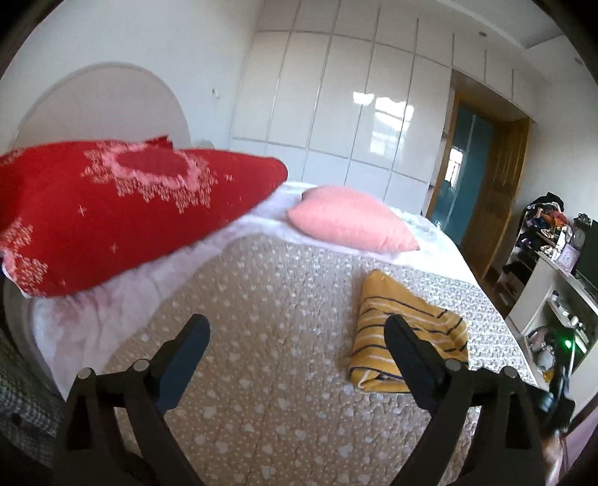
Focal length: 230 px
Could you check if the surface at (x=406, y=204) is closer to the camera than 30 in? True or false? false
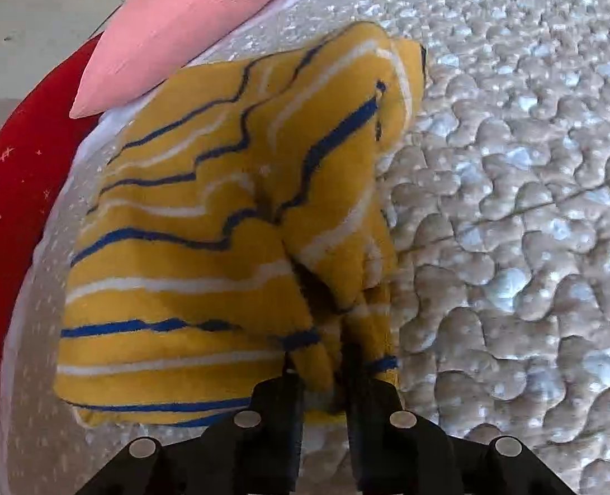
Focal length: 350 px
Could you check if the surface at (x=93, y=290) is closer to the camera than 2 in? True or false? false
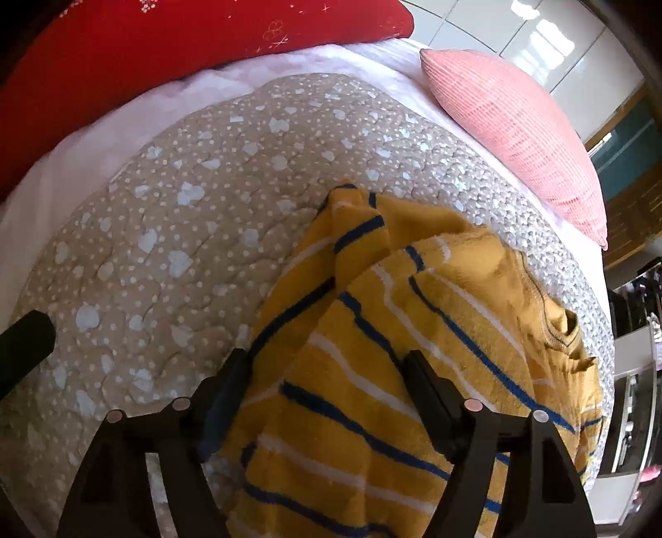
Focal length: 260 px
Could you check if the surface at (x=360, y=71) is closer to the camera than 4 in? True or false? false
